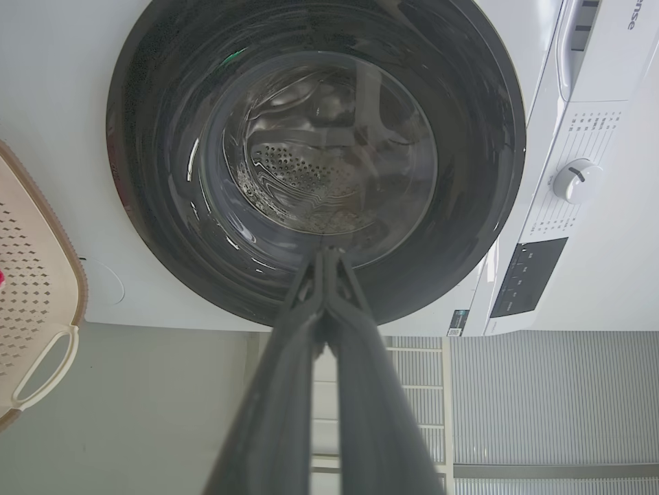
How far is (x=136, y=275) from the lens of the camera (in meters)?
0.554

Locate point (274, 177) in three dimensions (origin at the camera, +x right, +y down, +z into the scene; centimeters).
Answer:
(-8.1, -10.3, 49.4)

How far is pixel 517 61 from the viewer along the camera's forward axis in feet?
1.131

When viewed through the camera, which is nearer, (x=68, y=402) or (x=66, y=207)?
(x=66, y=207)

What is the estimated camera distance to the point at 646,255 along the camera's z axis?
52.8 cm

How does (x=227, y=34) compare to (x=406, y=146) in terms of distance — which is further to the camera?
(x=406, y=146)

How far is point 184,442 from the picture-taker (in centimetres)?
108.7

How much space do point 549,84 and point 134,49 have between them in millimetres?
444

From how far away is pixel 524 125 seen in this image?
14.05 inches

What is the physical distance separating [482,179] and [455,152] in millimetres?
46

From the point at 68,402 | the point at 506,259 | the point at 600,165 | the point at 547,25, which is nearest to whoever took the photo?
the point at 547,25

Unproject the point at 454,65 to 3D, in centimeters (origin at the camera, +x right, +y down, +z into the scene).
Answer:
(12.7, -18.5, 33.3)

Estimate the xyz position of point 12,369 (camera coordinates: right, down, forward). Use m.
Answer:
(-0.389, 0.150, 0.399)

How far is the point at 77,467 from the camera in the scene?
0.650 meters

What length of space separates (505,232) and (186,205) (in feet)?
1.449

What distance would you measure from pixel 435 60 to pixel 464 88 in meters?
0.042

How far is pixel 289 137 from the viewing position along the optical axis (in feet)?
1.498

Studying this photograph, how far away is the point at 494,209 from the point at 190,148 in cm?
38.6

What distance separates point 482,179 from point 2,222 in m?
0.595

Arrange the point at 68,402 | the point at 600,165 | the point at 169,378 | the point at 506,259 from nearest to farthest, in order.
the point at 600,165 < the point at 506,259 < the point at 68,402 < the point at 169,378

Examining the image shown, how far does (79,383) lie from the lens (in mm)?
658

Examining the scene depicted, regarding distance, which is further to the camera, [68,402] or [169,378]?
[169,378]

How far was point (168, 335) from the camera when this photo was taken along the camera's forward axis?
3.212 ft
